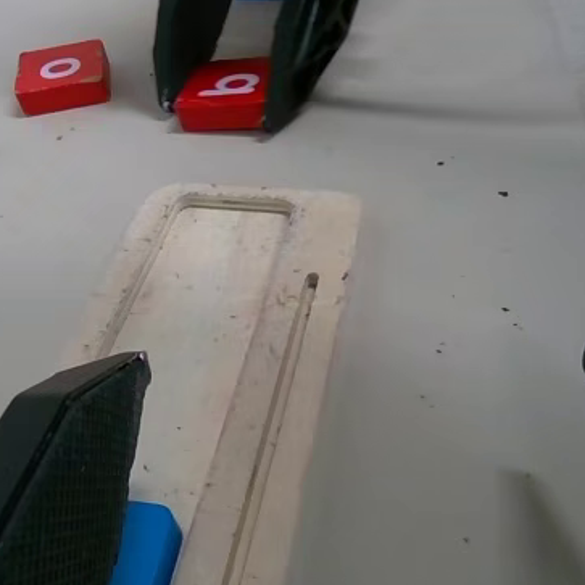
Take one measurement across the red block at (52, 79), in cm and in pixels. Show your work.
True size ≈ 3.3 cm
Edge pixels: (15, 86), (109, 69)
Size in the image = √((109 - 15)² + (86 - 69)²) = 96 px
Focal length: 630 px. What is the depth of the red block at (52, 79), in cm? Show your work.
Depth = focal length · true size / size in the image = 630 · 3.3 / 96 = 21.7 cm
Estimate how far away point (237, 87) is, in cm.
19.8
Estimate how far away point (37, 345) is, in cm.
14.7
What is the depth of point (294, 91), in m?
0.194
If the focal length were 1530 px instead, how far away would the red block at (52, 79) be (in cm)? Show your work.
Depth = focal length · true size / size in the image = 1530 · 3.3 / 96 = 52.6 cm
